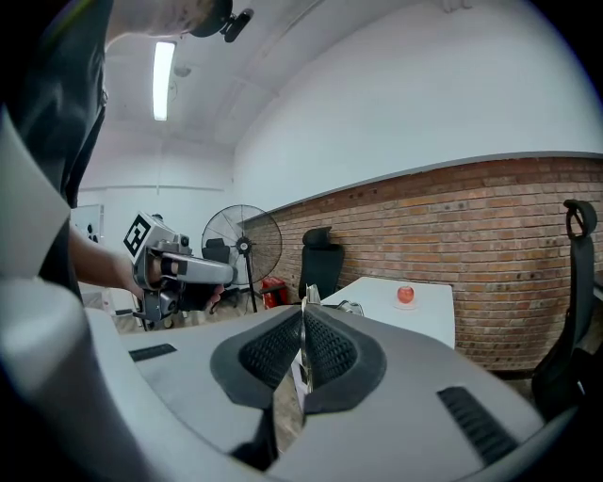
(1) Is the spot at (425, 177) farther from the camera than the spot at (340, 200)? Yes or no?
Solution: No.
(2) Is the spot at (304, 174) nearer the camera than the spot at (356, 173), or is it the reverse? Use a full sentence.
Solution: Comparing the spot at (304, 174) with the spot at (356, 173), the nearer to the camera is the spot at (356, 173).
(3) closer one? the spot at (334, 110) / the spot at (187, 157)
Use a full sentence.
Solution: In the comparison between the spot at (334, 110) and the spot at (187, 157), the closer to the camera is the spot at (334, 110).
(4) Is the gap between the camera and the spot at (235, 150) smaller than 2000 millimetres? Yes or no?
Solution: No.
